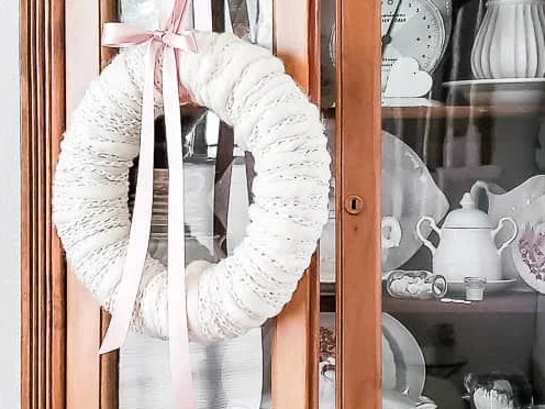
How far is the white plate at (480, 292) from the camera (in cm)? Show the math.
Edge pixels: (446, 291), (518, 291)
Actual span: about 10.4 cm
Apparent span = 518 - 446 = 72 px
Focal length: about 1070 px
Depth = focal length * actual span / apparent span = 1070 * 10.4 / 72 = 154.6 cm
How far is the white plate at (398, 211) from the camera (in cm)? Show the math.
Edge pixels: (331, 119), (331, 284)
Actual span: about 23.3 cm
Apparent span = 284 - 119 = 165 px
Depth = focal length * actual span / apparent span = 1070 * 23.3 / 165 = 151.1 cm
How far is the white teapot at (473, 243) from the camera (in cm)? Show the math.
Edge pixels: (416, 232), (517, 232)
Actual span: about 14.6 cm
Apparent span = 517 - 416 = 101 px
Depth = focal length * actual span / apparent span = 1070 * 14.6 / 101 = 154.7 cm
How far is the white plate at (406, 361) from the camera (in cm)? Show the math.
Edge pixels: (392, 315), (411, 399)
Actual span: about 12.2 cm
Apparent span = sqrt((411 - 392)^2 + (399 - 315)^2) = 86 px
Depth = focal length * actual span / apparent span = 1070 * 12.2 / 86 = 151.8 cm
